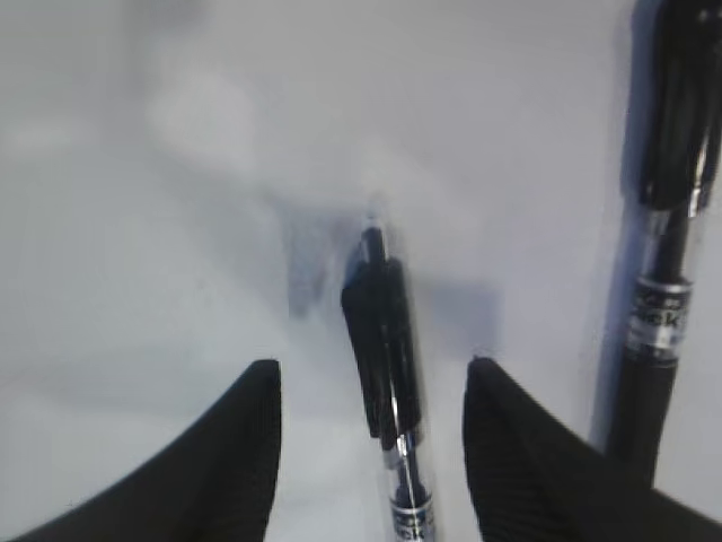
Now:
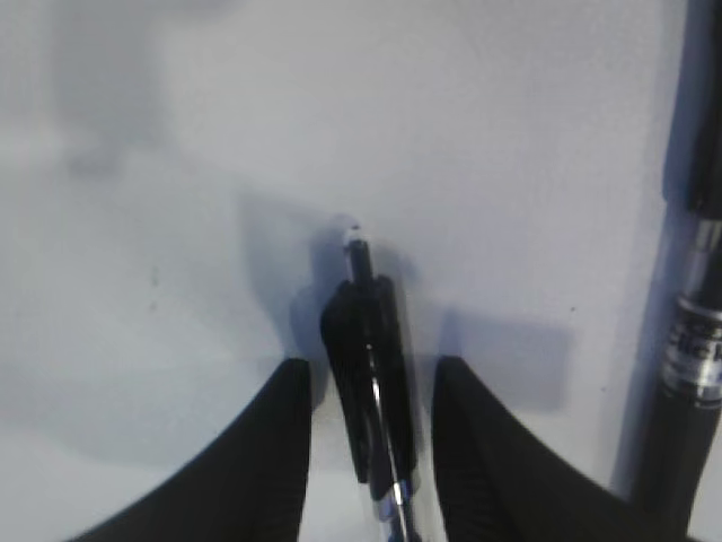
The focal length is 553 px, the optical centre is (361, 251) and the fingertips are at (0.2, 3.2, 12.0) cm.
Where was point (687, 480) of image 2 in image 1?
[652, 427]
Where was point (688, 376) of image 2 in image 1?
[646, 340]
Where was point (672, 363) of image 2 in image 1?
[634, 330]
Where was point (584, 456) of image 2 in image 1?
[566, 408]
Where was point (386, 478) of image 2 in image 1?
[393, 431]
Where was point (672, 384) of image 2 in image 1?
[635, 347]
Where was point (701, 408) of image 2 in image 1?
[658, 366]
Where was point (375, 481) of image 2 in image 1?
[385, 434]
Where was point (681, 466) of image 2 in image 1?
[646, 415]
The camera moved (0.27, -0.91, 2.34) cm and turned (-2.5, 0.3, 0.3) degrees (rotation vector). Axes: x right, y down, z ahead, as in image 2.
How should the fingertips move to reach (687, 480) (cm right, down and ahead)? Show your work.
Same point in image 1: (652, 427)
Lens distortion: small
Without the rotation = (652, 427) rotated by (2.5, -0.3, -0.3) degrees = (645, 399)
Parallax in y = 399 - 480 = -81 px
Pixels from centre = 399 - 251 = 148 px
Depth = (focal length · move down - pixels from centre · move ahead) / parallax = (553 · (-0.91) - 148 · 2.34) / (-81) = (-503.23 - 346.32) / (-81) = -849.55 / (-81) = 10.5 cm
Right of the camera = (x - centre x) · depth / focal length = (687 - 361) · 10.5 / 553 = 6.2 cm
Down from the camera = (y - centre y) · depth / focal length = (480 - 251) · 10.5 / 553 = 4.3 cm
Offset = (right, down, depth) - fingertips = (6.2, 4.3, 10.5) - (0.2, 3.2, 12.0) = (6.0, 1.1, -1.5) cm
Between the fingers? no
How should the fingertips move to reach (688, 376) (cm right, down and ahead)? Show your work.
Same point in image 1: (646, 340)
Lens distortion: small
Without the rotation = (646, 340) rotated by (2.5, -0.3, -0.3) degrees = (641, 314)
Parallax in y = 314 - 376 = -62 px
Pixels from centre = 314 - 251 = 63 px
Depth = (focal length · move down - pixels from centre · move ahead) / parallax = (553 · (-0.91) - 63 · 2.34) / (-62) = (-503.23 - 147.42) / (-62) = -650.65 / (-62) = 10.5 cm
Right of the camera = (x - centre x) · depth / focal length = (688 - 361) · 10.5 / 553 = 6.2 cm
Down from the camera = (y - centre y) · depth / focal length = (376 - 251) · 10.5 / 553 = 2.4 cm
Offset = (right, down, depth) - fingertips = (6.2, 2.4, 10.5) - (0.2, 3.2, 12.0) = (6.0, -0.8, -1.5) cm
Between the fingers? no
